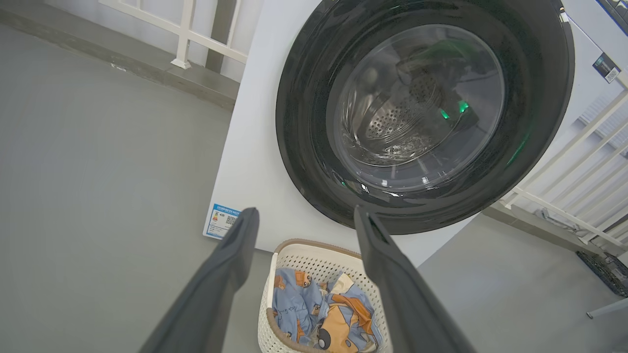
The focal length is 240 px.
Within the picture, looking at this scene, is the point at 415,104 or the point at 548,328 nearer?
the point at 415,104

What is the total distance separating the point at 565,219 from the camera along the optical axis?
1.692 m

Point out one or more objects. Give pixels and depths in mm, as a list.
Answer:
- basket (314, 245): 530 mm
- washing machine door (422, 108): 439 mm
- white railing (564, 191): 1558 mm

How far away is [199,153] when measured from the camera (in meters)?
0.805

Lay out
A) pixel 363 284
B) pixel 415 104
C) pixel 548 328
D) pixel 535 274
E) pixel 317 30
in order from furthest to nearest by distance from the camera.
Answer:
pixel 535 274
pixel 548 328
pixel 363 284
pixel 415 104
pixel 317 30

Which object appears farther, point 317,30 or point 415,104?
point 415,104

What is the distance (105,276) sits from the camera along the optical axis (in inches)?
16.77

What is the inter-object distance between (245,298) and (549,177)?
6.360 ft

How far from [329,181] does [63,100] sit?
0.915 metres

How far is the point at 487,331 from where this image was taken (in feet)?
2.389

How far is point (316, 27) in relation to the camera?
1.012ft

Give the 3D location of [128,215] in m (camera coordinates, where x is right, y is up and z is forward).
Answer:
(-0.419, -0.096, 0.534)

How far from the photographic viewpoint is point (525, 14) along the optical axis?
307mm

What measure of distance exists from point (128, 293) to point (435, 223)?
59.9 cm

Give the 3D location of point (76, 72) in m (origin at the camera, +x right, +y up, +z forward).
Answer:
(-0.918, 0.391, 0.881)

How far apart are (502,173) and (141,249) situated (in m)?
0.722

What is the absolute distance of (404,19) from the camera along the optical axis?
326 mm

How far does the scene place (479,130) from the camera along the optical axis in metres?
0.436
